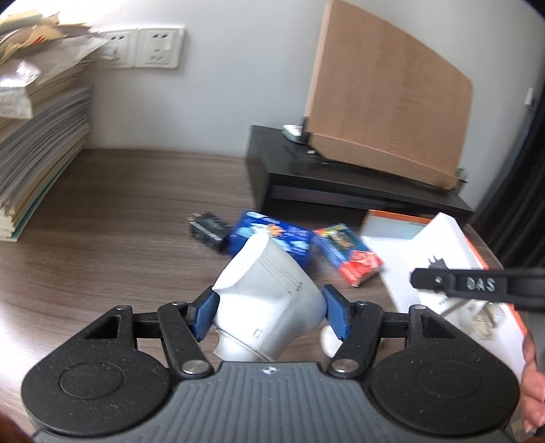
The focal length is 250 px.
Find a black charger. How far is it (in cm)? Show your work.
Pixel: (207, 229)
Opposite edges: (203, 243), (219, 217)
Span in the image = √((219 − 203)² + (243 − 217)²) = 31 px
Physical span ≈ 3.7 cm
Depth = focal length × physical span / span in the image = 250 × 3.7 / 31 = 29.8 cm
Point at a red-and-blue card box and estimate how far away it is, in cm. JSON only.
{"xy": [348, 257], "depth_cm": 30.8}
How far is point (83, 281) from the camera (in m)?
0.21
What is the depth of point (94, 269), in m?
0.22
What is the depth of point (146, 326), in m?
0.09
